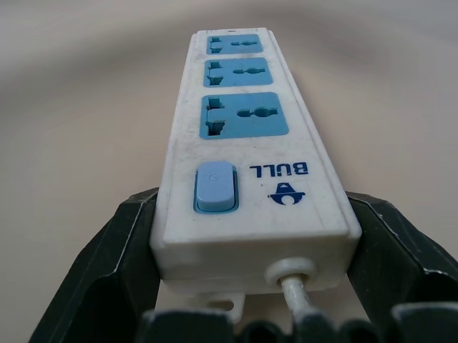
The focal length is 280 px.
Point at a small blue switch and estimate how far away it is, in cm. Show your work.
Pixel: (215, 187)
Edges: (196, 186), (234, 186)
Apparent span = 234 - 196 = 38 px
Actual span ~ 1.1 cm
Depth = focal length * actual span / apparent span = 280 * 1.1 / 38 = 8.1 cm
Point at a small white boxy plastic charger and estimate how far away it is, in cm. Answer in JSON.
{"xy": [255, 218], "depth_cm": 7.5}
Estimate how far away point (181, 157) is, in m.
0.096
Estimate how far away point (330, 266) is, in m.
0.078
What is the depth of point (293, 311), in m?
0.074
